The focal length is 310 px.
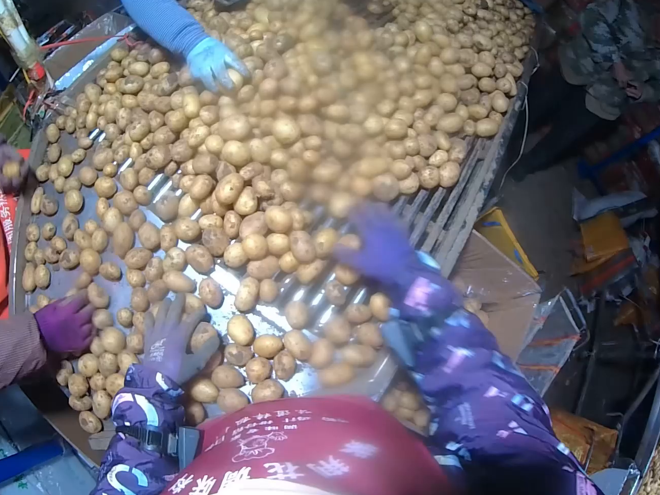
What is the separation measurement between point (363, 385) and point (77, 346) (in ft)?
1.607

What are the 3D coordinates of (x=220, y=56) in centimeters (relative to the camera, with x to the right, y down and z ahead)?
(-19.8, -34.0, 46.0)

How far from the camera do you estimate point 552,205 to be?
145.1 centimetres

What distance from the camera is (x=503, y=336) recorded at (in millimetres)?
692

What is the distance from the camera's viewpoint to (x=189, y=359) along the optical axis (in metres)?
0.402

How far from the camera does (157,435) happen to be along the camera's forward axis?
0.300 meters

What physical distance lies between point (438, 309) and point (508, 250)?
0.495 m

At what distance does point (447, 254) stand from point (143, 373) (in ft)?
1.804

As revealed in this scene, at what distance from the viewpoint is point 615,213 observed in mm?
1602

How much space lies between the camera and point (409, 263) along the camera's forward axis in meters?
0.414

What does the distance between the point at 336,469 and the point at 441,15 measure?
3.120 ft

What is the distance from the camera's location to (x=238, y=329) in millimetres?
481

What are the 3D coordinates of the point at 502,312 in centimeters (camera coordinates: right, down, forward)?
(42.6, 16.1, 68.1)

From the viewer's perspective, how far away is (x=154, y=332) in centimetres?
41.7

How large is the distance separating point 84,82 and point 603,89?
6.121 feet

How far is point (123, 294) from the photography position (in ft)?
1.596

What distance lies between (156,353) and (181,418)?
101 mm

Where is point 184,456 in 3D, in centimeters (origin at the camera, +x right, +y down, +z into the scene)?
(-19.3, 27.2, 31.0)
